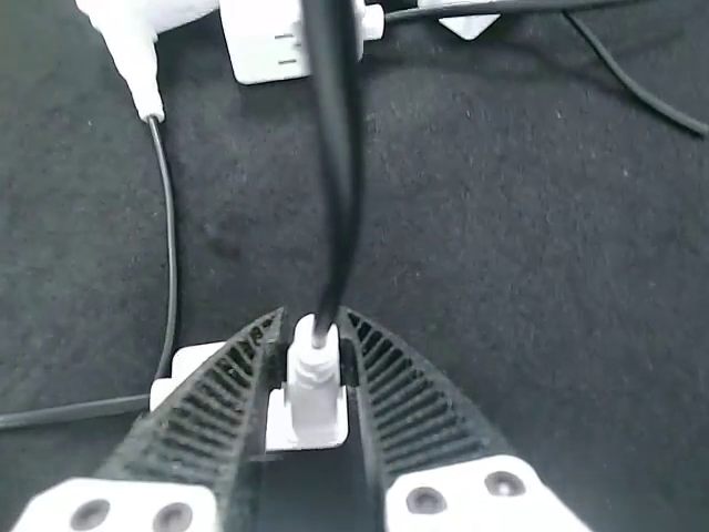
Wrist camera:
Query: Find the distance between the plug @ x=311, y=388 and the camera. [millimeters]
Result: 116 mm
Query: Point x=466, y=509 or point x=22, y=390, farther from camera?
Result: Point x=22, y=390
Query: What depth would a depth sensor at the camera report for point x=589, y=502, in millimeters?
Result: 149 mm
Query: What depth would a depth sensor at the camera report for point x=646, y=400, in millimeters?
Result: 158 mm
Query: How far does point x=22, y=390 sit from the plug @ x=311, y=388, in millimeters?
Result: 100 mm
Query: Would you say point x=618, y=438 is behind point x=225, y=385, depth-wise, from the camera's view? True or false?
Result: True
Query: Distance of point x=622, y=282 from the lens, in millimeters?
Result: 170 mm
